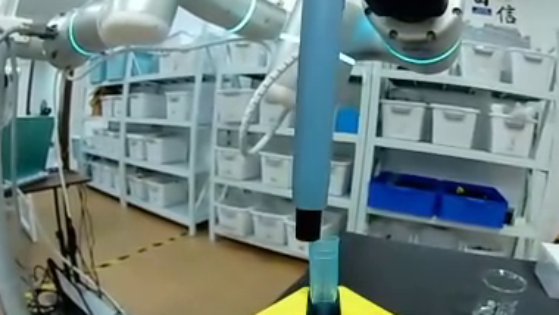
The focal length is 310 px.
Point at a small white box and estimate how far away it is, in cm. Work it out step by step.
Location: (402, 117)
Endpoints: (400, 138), (404, 101)
Size in the image = √((404 - 400)² + (138 - 101)²) = 37 px
Actual size ≈ 22.4 cm
Depth = focal length · actual size / size in the image = 310 · 22.4 / 37 = 187.7 cm
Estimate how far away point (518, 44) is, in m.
1.866
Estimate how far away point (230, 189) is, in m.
2.631
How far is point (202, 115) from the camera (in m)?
2.415
